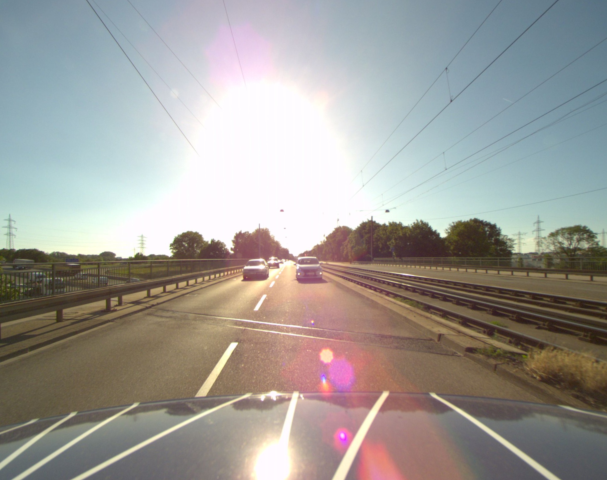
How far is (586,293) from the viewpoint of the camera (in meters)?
10.7

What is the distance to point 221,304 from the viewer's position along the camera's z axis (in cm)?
926

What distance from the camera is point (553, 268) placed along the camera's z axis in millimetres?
21209

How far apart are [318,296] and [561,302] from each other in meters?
7.54

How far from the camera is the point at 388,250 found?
2421 inches

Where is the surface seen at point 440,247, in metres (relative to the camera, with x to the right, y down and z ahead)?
(26.53, 1.47, 52.78)

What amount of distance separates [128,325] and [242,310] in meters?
3.07

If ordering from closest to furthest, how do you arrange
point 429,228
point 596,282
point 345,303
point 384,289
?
1. point 345,303
2. point 384,289
3. point 596,282
4. point 429,228

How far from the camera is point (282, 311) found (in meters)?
7.84

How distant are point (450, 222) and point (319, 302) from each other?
7778 cm

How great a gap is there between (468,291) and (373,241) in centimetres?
5998

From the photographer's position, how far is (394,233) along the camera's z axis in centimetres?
6065

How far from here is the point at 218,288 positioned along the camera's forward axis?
1416cm

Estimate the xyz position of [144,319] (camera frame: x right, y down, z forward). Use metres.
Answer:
(-4.66, 2.30, 7.49)

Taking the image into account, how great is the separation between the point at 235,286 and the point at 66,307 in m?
9.48

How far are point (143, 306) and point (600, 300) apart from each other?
1553 centimetres

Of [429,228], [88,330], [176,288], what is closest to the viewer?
[88,330]

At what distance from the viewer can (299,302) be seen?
9.07 metres

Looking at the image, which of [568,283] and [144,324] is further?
[568,283]

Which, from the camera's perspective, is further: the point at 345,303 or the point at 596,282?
the point at 596,282

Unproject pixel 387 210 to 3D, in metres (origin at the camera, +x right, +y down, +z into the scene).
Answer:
(10.91, -3.88, 35.65)

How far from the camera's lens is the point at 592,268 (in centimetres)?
1840

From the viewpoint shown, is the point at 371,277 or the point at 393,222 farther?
the point at 393,222
